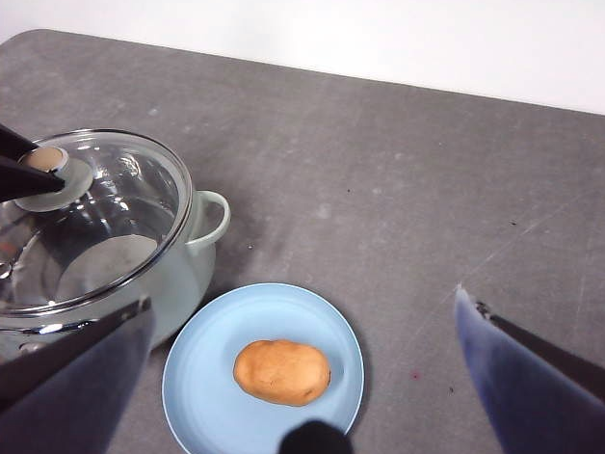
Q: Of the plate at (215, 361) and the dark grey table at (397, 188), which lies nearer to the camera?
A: Going with the plate.
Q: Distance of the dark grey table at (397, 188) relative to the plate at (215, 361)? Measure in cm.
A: 34.2 cm or so.
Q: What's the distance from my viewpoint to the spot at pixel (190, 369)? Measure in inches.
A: Looks like 18.0 in.
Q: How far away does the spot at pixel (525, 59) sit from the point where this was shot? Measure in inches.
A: 27.4 in.
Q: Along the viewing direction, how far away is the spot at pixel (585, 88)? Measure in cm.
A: Roughly 70.0 cm.
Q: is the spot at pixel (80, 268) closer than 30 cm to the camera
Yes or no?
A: no
